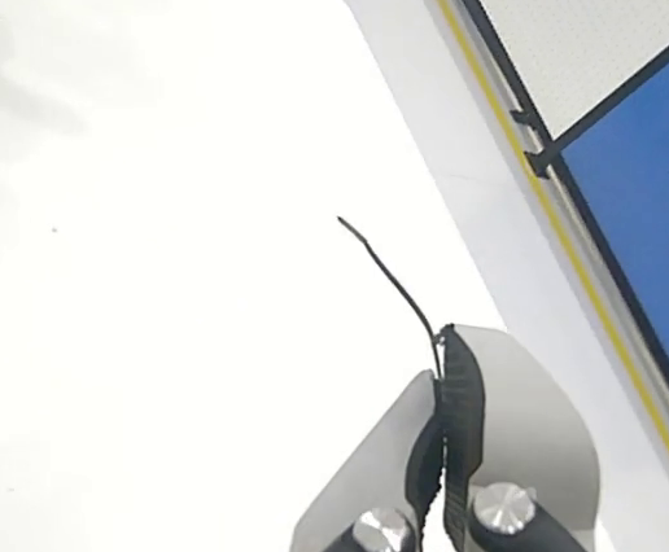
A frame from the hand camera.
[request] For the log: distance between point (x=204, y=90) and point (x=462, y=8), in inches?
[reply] They're about 108.0 inches apart.
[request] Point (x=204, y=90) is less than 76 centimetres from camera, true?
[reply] yes
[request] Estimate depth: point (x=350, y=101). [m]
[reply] Maybe 0.622 metres.
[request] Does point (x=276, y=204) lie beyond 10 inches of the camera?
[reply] yes
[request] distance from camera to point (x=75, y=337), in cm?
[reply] It's 32.9 centimetres away.
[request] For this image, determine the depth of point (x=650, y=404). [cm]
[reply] The camera is 210.6 centimetres from point (x=650, y=404).
